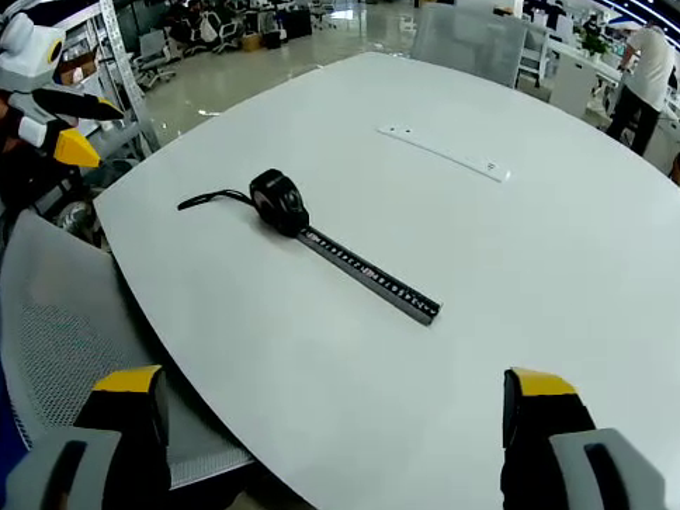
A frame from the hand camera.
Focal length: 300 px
Can you tell how far the point at x=509, y=94 is from the camera?
[a] 30.4 inches
[b] 16.4 inches
a
Distance of the point at x=455, y=322 from the lens?
[a] 7.8 inches
[b] 13.5 inches
b
Of the two, the point at x=517, y=297 and the point at x=505, y=238, which one is farther back?
[a] the point at x=517, y=297
[b] the point at x=505, y=238
b
distance camera the point at x=485, y=163
[a] 20.9 inches
[b] 10.3 inches
a
depth from camera for the point at x=200, y=370
[a] 22.8 inches
[b] 12.4 inches
b
Please tell me the depth of the point at x=476, y=308 as seen from the camera.
[a] 4.6 inches
[b] 13.8 inches
[c] 6.6 inches
[d] 9.6 inches
b
What is the distance between the point at x=517, y=297 and the point at x=476, y=308, measured point to point?
[a] 2.7 inches
[b] 0.6 inches
[c] 1.3 inches
a
